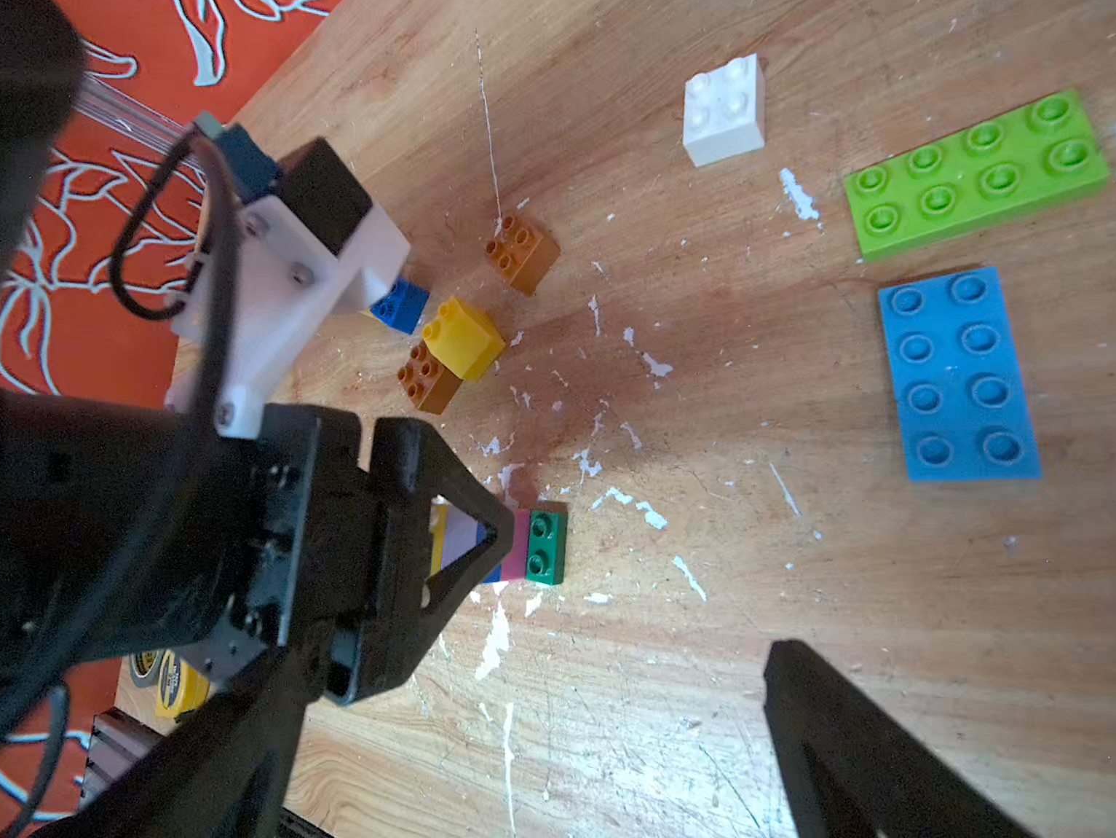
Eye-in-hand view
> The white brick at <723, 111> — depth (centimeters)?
Its depth is about 21.9 centimeters.
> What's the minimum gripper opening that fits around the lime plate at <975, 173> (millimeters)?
About 33 millimeters across.
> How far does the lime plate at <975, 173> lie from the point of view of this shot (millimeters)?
It's 168 millimeters away.
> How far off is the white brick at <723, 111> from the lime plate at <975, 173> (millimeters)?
I'd say 96 millimeters.
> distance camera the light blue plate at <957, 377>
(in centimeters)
Its depth is about 16.0 centimeters.
